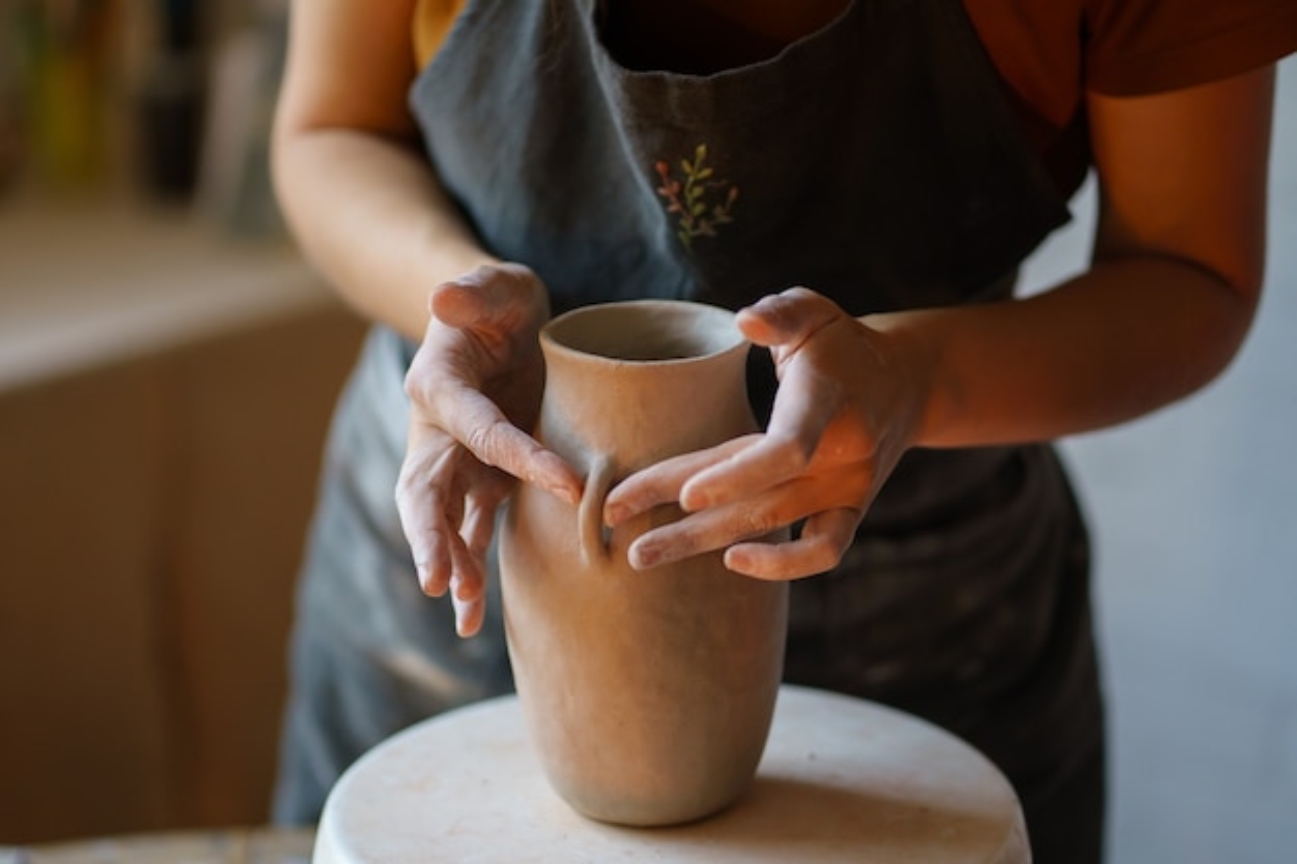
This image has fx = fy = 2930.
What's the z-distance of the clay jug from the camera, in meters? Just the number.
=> 1.37
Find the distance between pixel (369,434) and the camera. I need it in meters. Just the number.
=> 1.79
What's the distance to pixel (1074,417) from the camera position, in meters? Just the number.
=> 1.50
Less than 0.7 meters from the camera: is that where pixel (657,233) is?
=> nope
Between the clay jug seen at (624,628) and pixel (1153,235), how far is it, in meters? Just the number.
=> 0.38
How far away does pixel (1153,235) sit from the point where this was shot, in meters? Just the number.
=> 1.54
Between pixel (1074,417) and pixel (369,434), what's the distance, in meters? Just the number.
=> 0.48
